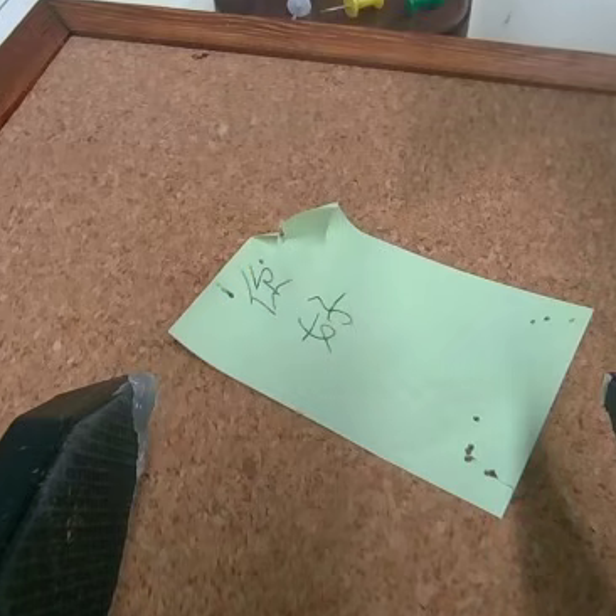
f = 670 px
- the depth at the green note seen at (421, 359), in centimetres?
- ~13.7 centimetres.
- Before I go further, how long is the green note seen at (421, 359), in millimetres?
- ~76 millimetres.
